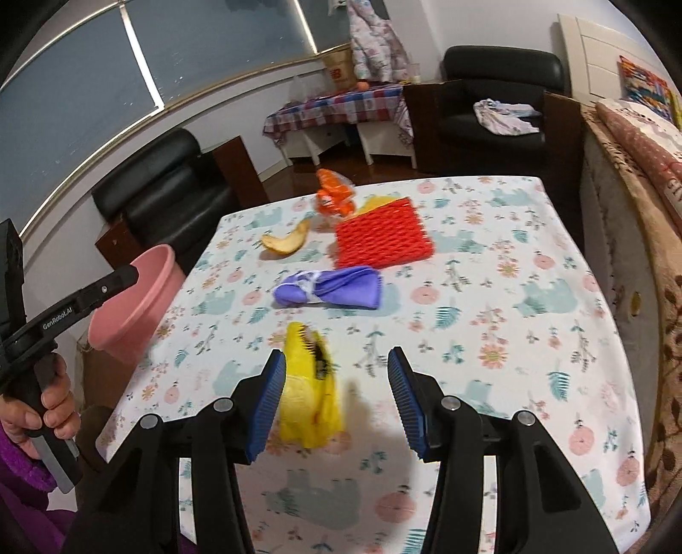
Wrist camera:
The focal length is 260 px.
Q1. Please give distance of pixel (275, 165) from pixel (296, 479). I need it in metres. Roughly is fine.
A1. 2.4

Q2. Where along the depth axis is pixel (275, 165), counting from the camera? I need it in metres. Roughly is fine.
A2. 2.1

Q3. Taking pixel (160, 270) as the closer one, how much farther is pixel (388, 66)? I need it in metres. Roughly is fine.
A3. 0.9

Q4. please estimate depth for pixel (245, 126)
I need it in metres. Roughly is fine.
A4. 1.7

